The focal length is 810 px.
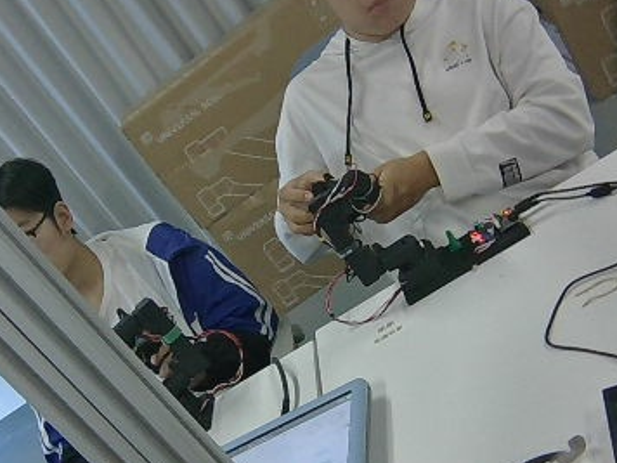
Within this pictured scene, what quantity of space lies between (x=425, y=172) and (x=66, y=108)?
2.291 metres

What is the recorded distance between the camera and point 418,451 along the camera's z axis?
2.955 feet

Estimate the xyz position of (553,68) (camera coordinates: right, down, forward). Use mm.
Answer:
(409, -271, 1399)

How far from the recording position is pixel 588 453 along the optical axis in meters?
0.761

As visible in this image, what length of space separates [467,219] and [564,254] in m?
0.347

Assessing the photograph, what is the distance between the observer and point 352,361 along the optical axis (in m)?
1.138

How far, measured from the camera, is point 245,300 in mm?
1532

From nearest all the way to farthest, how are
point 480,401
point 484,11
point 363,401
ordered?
point 480,401 < point 363,401 < point 484,11

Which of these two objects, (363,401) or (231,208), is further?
(231,208)

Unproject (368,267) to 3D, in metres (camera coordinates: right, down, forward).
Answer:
(0.087, 0.054, 1.181)

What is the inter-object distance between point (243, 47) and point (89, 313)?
2.472 m

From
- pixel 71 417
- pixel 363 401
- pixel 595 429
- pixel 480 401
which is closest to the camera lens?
pixel 71 417

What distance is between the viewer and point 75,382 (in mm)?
461

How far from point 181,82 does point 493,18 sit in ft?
5.258

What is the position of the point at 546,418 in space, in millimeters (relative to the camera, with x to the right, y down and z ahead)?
(245, 193, 831)

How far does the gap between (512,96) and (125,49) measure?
7.062 feet

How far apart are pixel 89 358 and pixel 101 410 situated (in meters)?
0.035

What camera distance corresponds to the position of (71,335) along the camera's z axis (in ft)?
1.482

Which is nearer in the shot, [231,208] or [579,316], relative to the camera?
[579,316]

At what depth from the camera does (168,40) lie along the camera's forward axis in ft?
10.547

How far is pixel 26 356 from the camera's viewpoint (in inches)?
17.85

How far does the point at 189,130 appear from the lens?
289.1 centimetres

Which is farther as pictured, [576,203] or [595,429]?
[576,203]
